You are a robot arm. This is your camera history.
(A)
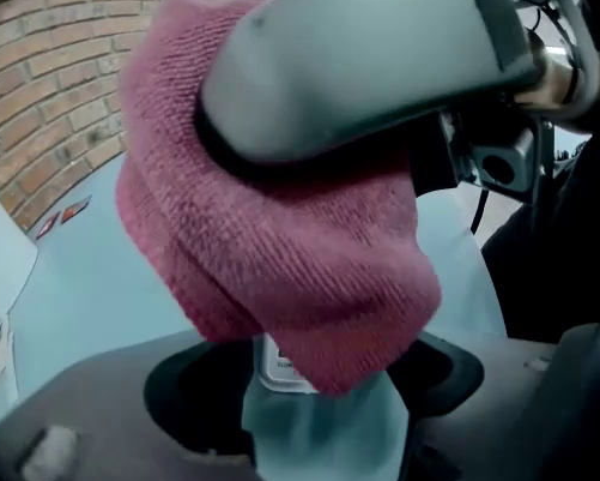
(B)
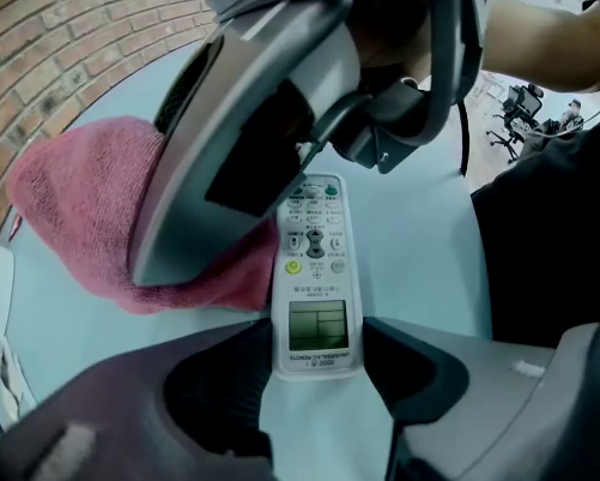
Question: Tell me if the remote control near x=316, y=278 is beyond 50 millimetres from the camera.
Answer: yep

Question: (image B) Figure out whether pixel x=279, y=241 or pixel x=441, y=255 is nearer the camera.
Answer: pixel x=279, y=241

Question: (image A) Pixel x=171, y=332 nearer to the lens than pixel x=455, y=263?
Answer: yep

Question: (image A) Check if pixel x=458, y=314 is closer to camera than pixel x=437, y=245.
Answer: yep

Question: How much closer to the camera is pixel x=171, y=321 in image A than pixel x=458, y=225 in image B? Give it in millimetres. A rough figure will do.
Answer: 31 millimetres

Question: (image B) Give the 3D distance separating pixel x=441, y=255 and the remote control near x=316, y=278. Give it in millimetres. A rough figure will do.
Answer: 115 millimetres

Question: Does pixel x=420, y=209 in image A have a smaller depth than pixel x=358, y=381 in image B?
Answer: nope

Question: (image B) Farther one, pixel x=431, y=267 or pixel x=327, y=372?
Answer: pixel x=431, y=267

